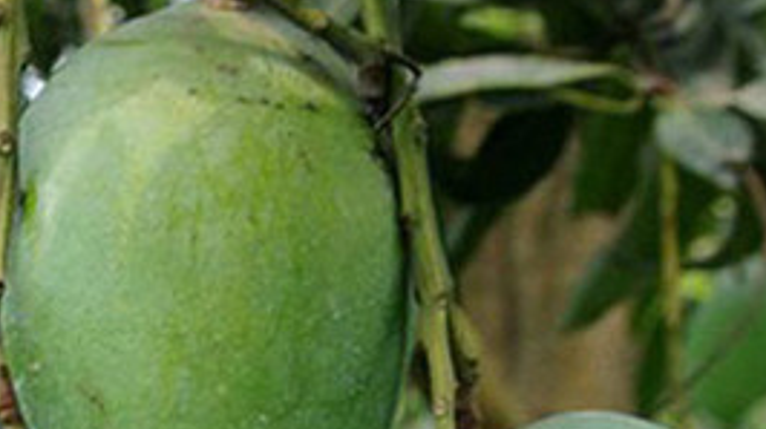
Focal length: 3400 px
Range to the green leaf at column 511, row 76?
A. 169.3 centimeters B. 86.0 centimeters
Answer:
B.
